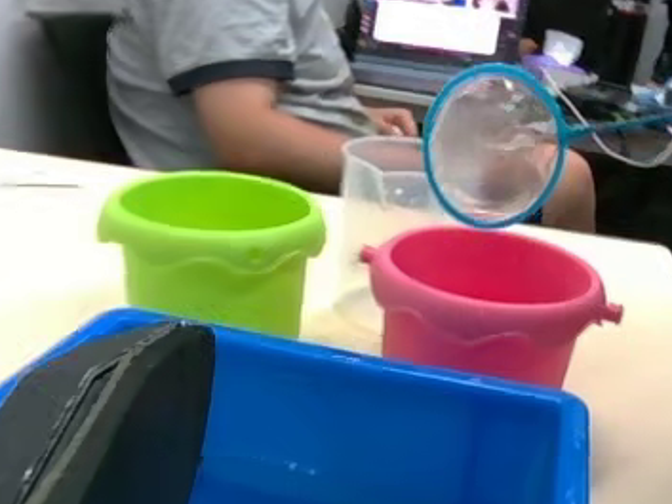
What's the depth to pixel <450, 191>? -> 385 mm
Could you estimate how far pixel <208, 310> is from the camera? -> 405 mm
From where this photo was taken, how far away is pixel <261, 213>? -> 490 mm
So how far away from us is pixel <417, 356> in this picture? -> 360 mm
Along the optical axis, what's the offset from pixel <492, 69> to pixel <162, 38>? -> 650 mm
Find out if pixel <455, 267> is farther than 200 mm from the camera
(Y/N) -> Y
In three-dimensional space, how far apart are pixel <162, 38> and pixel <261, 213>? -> 604 mm
